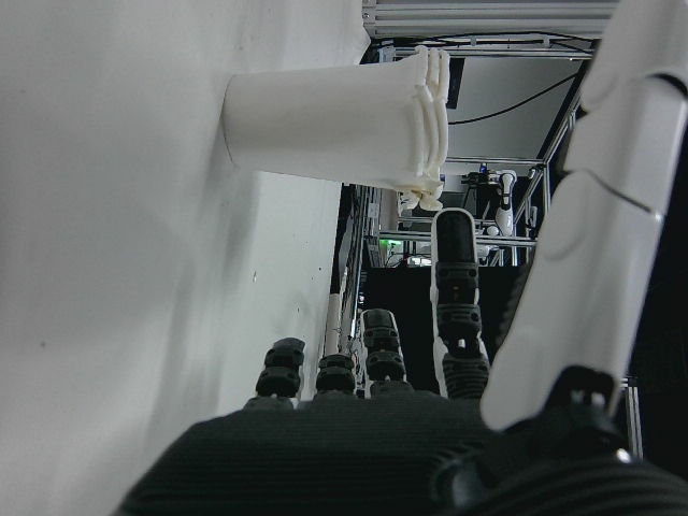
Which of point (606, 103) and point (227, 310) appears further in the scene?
point (227, 310)

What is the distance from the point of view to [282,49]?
13.72 inches

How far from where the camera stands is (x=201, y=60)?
0.221 meters

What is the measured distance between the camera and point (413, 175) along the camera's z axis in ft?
0.816

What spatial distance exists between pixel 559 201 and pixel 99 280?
0.444ft

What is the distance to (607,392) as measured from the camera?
0.238 feet

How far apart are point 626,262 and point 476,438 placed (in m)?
0.035

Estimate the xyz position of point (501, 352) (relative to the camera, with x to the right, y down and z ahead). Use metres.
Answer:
(0.026, 0.015, 0.083)

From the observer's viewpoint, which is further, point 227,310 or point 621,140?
point 227,310

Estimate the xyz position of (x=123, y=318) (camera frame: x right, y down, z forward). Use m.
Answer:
(-0.076, 0.019, 0.171)

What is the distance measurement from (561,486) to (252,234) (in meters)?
0.264

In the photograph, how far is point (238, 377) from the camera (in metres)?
0.297

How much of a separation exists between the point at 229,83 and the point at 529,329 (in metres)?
0.221

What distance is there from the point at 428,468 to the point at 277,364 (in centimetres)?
10.6

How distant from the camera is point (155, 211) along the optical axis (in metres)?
0.189

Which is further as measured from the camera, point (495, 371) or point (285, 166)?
point (285, 166)

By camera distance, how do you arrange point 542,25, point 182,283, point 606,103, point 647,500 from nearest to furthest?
point 647,500
point 606,103
point 182,283
point 542,25

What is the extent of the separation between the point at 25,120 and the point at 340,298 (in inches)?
23.20

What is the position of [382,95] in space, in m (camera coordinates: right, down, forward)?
(0.017, -0.076, 0.229)

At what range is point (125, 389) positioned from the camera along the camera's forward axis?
0.175 m

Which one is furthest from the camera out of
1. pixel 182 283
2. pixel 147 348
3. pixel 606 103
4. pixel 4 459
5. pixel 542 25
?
pixel 542 25

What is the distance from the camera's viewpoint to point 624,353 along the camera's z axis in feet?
0.241

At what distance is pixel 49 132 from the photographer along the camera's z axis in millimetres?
131
